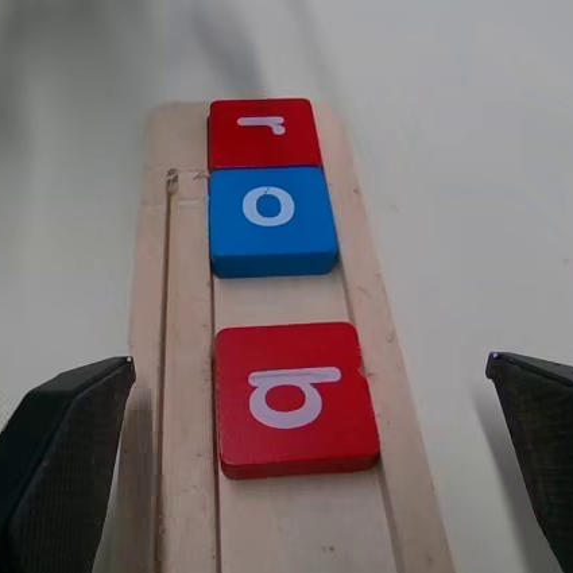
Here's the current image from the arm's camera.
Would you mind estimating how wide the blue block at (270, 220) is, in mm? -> 32 mm
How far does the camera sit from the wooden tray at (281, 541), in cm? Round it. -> 10 cm
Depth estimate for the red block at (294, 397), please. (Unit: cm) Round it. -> 11 cm
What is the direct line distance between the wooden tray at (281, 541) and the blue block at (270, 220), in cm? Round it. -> 8 cm
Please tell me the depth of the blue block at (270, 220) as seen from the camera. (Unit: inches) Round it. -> 5 in
